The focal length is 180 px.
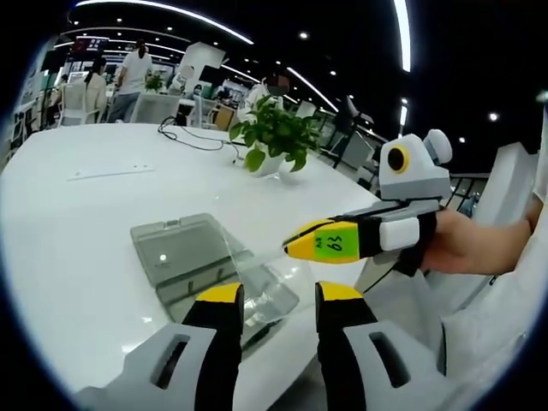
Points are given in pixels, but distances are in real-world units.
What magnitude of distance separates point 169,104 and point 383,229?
7.184 ft

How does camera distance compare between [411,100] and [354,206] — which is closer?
[354,206]

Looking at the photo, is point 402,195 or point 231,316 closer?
point 231,316

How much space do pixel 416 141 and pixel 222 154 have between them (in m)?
0.765

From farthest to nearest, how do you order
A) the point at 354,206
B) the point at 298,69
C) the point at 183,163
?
the point at 298,69, the point at 354,206, the point at 183,163

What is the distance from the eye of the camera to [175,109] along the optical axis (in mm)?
1607

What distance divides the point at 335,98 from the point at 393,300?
226.07 inches

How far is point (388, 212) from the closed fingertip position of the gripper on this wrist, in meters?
0.108

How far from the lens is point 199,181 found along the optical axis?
1.585 ft

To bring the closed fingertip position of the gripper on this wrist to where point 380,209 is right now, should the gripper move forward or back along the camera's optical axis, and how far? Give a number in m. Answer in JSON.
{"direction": "forward", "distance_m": 0.043}

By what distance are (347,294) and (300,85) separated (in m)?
6.002

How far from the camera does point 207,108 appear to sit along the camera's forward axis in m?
2.472

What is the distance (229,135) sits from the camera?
2.008 ft

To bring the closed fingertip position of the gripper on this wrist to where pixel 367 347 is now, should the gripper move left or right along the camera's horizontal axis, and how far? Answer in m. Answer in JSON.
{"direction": "right", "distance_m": 0.028}

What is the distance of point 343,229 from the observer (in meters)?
0.111

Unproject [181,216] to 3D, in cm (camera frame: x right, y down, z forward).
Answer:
(-20.2, 2.4, 33.9)

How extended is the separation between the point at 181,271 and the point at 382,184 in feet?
0.908

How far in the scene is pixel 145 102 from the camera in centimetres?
104.4

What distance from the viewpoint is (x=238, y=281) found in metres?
0.270

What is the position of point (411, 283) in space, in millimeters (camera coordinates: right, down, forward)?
(237, 140, 231)

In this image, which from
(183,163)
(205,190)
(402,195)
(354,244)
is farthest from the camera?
(183,163)

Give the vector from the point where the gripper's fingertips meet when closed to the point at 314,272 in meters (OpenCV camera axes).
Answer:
(0.076, 0.088, 0.248)

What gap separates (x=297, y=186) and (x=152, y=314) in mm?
728

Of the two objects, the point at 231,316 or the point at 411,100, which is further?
the point at 411,100

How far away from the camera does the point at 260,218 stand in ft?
1.508

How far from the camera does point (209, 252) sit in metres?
0.269

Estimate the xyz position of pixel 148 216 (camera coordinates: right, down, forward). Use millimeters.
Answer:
(-257, 23, 292)
